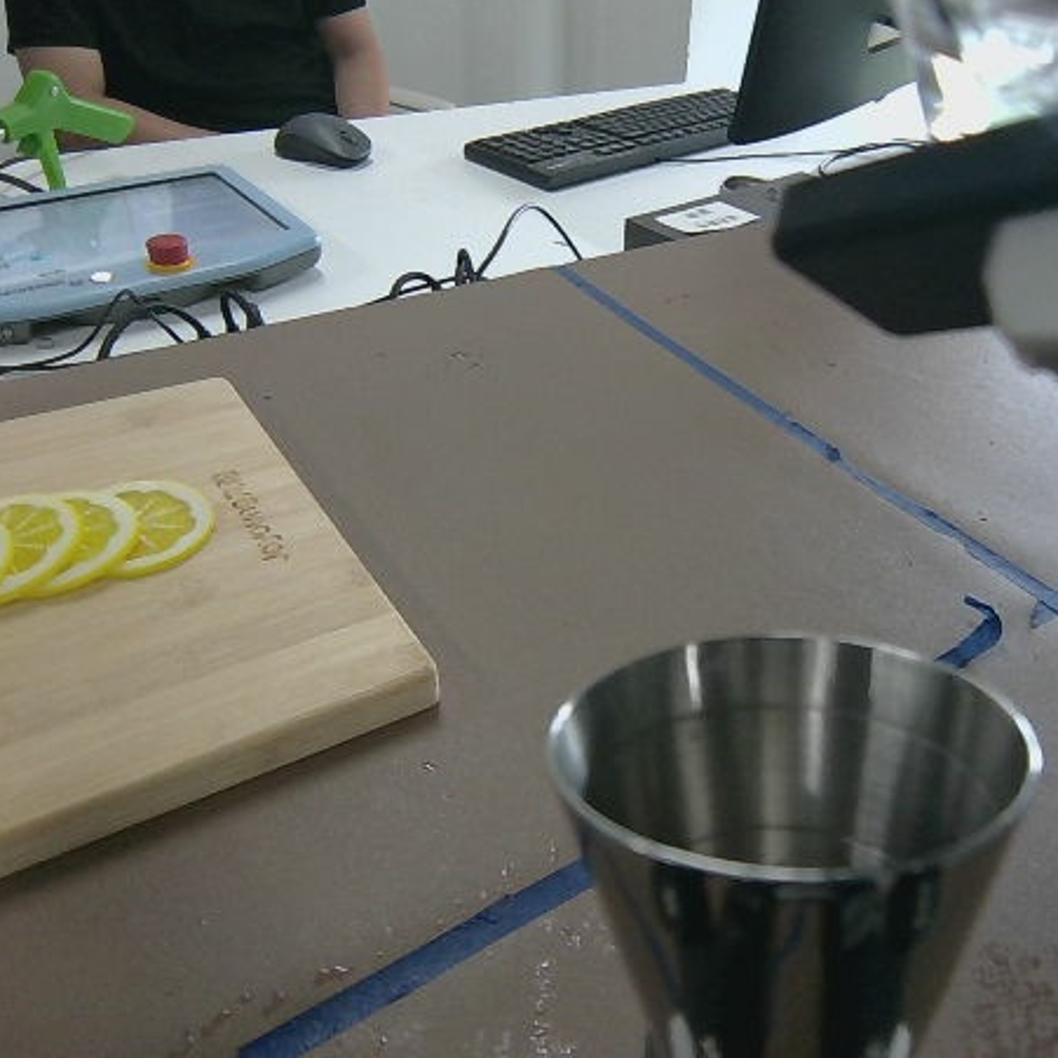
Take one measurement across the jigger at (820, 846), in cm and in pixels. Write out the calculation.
Actual span ~ 4.1 cm
Edge pixels: (580, 846), (1007, 846)
Apparent span = 1007 - 580 = 427 px
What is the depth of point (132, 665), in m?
0.36
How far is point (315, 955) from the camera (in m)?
0.30
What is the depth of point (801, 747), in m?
0.14
